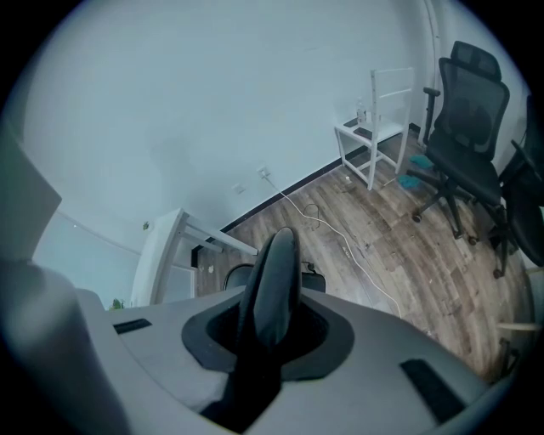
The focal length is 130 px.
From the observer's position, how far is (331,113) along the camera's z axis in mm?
753

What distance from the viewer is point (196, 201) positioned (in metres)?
1.05

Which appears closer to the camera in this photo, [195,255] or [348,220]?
[348,220]

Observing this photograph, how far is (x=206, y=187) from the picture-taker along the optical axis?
38.59 inches

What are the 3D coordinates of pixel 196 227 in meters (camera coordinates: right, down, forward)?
(-0.433, 0.045, 0.667)

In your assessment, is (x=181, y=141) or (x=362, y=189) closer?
(x=181, y=141)

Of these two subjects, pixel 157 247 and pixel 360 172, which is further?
pixel 360 172

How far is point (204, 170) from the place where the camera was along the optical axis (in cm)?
86.9

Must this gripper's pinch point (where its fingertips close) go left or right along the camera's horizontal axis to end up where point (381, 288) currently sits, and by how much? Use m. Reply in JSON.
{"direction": "right", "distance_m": 0.691}

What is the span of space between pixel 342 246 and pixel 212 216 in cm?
119.8

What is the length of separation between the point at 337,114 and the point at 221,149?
920mm

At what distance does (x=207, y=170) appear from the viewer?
2.874 ft

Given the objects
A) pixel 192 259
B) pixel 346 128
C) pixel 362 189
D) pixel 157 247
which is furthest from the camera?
pixel 192 259

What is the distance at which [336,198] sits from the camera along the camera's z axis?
3.368 feet

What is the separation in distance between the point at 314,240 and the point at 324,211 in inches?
10.09

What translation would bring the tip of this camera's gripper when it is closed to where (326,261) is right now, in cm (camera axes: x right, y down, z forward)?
(39.3, 24.6, 74.4)

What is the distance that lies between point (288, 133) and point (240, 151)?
14.59 inches

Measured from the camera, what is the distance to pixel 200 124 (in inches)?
24.55

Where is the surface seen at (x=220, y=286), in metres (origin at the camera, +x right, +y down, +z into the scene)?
(-0.532, 0.688, 1.167)

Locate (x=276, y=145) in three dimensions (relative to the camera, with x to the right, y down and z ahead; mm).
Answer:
(30, -553, 881)

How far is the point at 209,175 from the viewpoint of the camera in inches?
35.92

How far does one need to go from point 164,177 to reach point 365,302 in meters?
1.66

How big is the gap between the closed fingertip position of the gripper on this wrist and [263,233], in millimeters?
1120

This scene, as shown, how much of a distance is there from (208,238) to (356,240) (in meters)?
1.54

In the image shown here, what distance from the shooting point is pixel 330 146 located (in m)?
0.98

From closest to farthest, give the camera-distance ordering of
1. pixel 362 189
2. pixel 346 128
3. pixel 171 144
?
pixel 171 144 → pixel 346 128 → pixel 362 189

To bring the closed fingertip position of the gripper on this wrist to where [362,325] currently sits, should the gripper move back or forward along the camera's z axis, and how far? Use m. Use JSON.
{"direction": "back", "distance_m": 0.060}
